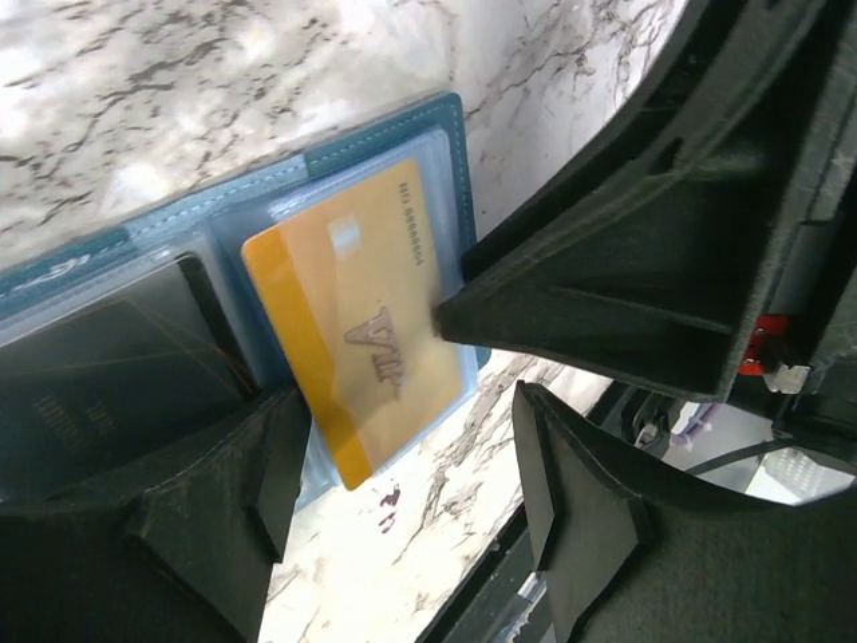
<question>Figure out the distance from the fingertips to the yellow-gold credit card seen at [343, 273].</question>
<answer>3.8 centimeters</answer>
